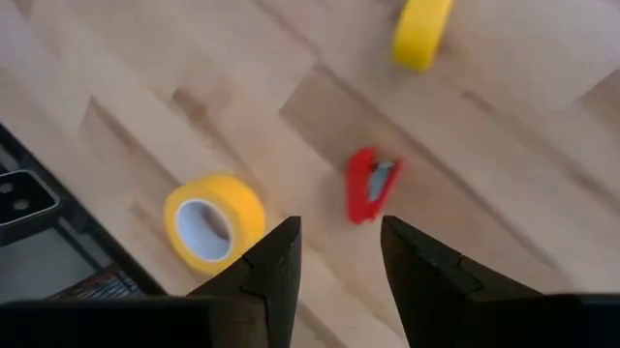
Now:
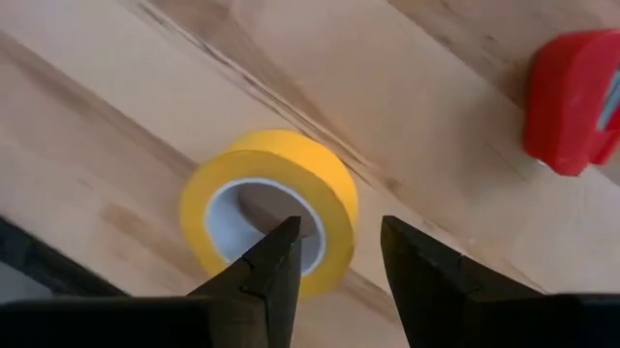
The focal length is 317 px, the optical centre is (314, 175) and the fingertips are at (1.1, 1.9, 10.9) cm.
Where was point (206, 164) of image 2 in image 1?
[183, 186]
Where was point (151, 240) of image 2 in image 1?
[157, 230]
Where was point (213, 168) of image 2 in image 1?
[184, 189]
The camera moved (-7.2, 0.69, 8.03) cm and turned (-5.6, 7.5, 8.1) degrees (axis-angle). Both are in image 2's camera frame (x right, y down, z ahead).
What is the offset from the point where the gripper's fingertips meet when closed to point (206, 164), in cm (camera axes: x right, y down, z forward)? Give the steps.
In image 1: (183, 186)
Lens distortion: small
Corrected for the turn = (183, 186) rotated by (5.6, -7.5, -8.1) degrees = (133, 177)
Shift in x = 133 - 206 = -73 px
Pixels from centre = 133 - 314 = -181 px
Depth = (focal length * move right - pixels from centre * move ahead) / shift = (317 * (-7.2) - (-181) * 8.03) / (-73) = (-2282.4 - (-1453.43)) / (-73) = -828.97 / (-73) = 11.4 cm
Right of the camera = (x - centre x) * depth / focal length = (206 - 314) * 11.4 / 317 = -3.9 cm
Down from the camera = (y - centre y) * depth / focal length = (164 - 175) * 11.4 / 317 = -0.4 cm
From the fingertips = (right, down, depth) - fingertips = (-3.9, -0.4, 11.4) - (1.1, 1.9, 10.9) = (-5.0, -2.3, 0.5) cm
Between the fingers? no
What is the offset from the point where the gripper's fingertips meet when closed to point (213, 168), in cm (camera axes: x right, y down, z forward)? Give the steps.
In image 1: (184, 189)
Lens distortion: small
Corrected for the turn = (184, 189) rotated by (5.6, -7.5, -8.1) degrees = (134, 180)
Shift in x = 134 - 213 = -79 px
Pixels from centre = 134 - 314 = -180 px
Depth = (focal length * move right - pixels from centre * move ahead) / shift = (317 * (-7.2) - (-180) * 8.03) / (-79) = (-2282.4 - (-1445.4)) / (-79) = -837 / (-79) = 10.6 cm
Right of the camera = (x - centre x) * depth / focal length = (213 - 314) * 10.6 / 317 = -3.4 cm
Down from the camera = (y - centre y) * depth / focal length = (168 - 175) * 10.6 / 317 = -0.2 cm
From the fingertips = (right, down, depth) - fingertips = (-3.4, -0.2, 10.6) - (1.1, 1.9, 10.9) = (-4.5, -2.1, -0.3) cm
Between the fingers? no
